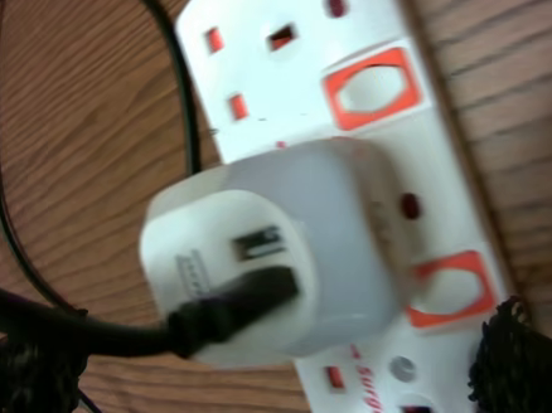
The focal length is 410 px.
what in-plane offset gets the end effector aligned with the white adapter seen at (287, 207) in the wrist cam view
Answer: 0.1 centimeters right; 3.3 centimeters up
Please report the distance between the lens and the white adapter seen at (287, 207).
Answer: approximately 8.1 centimeters
